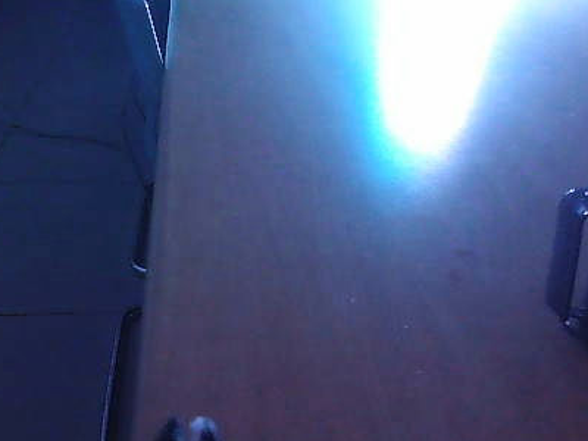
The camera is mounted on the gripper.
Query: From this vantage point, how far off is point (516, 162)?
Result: Close to 0.528 m.
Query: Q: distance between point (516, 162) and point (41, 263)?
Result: Close to 1.467 m.
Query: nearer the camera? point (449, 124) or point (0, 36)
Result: Closer: point (449, 124)
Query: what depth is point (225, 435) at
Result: Its depth is about 0.282 m.
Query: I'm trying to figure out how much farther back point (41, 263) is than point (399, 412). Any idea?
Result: Looks like 1.423 m.
